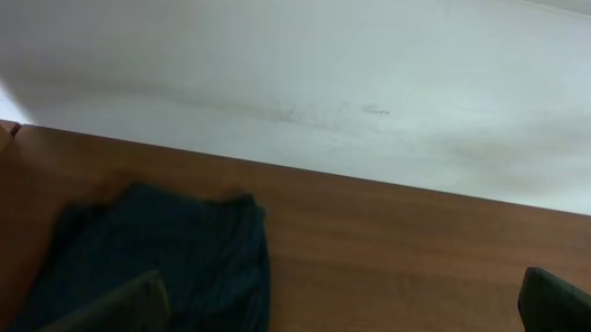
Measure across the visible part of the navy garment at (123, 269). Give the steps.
Real size ≈ 28.2 cm
Opposite edges: (45, 262), (268, 282)
Apparent size = √((268 − 45)² + (282 − 262)²) = 224 px
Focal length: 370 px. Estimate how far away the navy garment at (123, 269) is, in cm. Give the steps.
Depth = focal length × real size ÷ apparent size = 370 × 28.2 ÷ 224 = 46.6 cm
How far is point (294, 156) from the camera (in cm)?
59.1
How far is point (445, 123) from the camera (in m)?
0.501
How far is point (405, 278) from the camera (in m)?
0.546
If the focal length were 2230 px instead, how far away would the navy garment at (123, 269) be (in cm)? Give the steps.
Depth = focal length × real size ÷ apparent size = 2230 × 28.2 ÷ 224 = 280.7 cm
